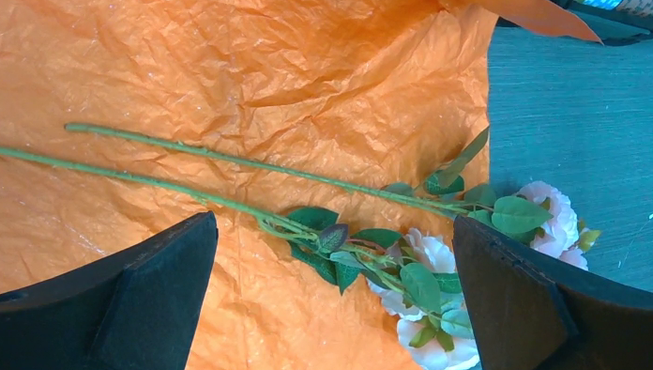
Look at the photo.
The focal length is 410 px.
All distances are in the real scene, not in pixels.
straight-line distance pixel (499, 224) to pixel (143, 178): 30.5 cm.
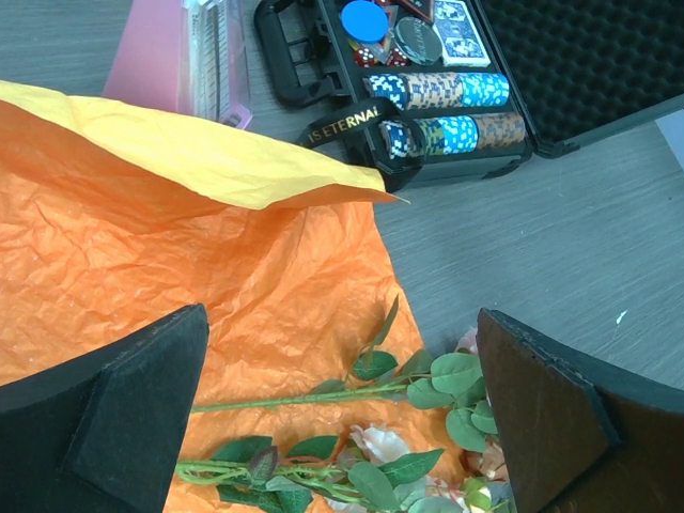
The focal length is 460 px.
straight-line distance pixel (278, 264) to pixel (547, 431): 32.9 cm.
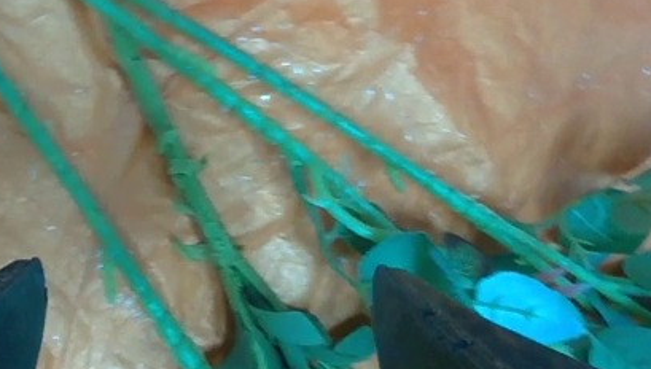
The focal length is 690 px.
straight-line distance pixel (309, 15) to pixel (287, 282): 8.0 cm.
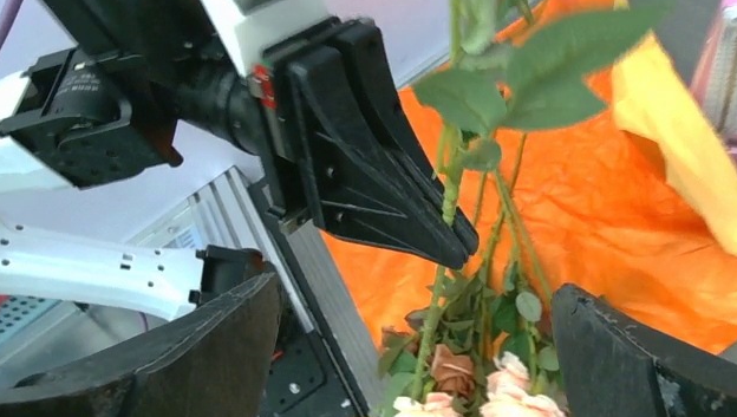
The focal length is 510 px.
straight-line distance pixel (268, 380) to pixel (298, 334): 6.1 cm.
